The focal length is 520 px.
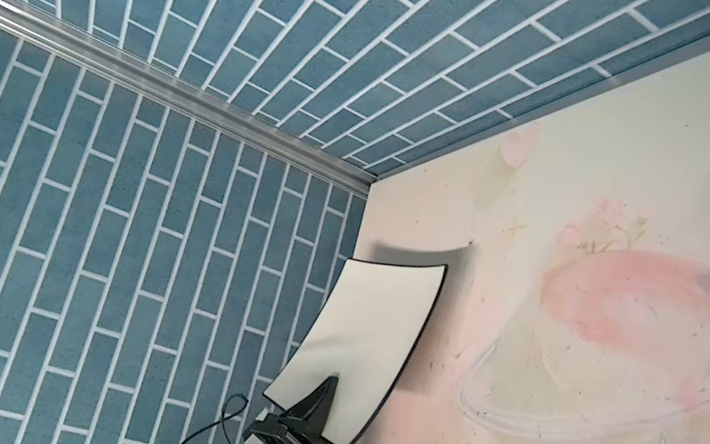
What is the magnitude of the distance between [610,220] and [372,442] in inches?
14.01

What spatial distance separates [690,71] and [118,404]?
2.379 ft

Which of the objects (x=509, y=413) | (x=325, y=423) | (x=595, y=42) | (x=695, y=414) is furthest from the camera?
(x=325, y=423)

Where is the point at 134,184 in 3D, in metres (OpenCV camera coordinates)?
(-0.321, -0.048, 0.742)

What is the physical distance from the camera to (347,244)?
89.7cm

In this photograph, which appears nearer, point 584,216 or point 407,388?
point 584,216

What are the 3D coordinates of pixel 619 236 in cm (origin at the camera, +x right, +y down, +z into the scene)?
(21.3, 1.3, 45.2)

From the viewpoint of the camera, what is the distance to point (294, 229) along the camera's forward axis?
0.859 meters

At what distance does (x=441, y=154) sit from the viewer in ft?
2.432

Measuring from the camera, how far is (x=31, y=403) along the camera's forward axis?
2.079 ft

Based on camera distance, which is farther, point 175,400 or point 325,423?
point 175,400

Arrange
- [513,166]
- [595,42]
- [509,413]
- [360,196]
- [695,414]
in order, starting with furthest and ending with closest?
[360,196], [513,166], [595,42], [509,413], [695,414]

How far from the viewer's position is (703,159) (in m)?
0.418

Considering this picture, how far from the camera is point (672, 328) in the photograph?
388 millimetres

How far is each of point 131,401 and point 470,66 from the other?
594 millimetres

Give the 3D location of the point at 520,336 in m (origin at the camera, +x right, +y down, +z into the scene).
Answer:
(0.150, 0.101, 0.497)

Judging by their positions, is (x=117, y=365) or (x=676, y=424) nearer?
(x=676, y=424)

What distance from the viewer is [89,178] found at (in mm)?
712

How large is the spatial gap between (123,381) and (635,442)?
0.610 m

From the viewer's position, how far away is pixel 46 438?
2.084 ft

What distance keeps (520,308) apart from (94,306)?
1.794 feet

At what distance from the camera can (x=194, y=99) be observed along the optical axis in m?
0.789

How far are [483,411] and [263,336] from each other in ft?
1.324
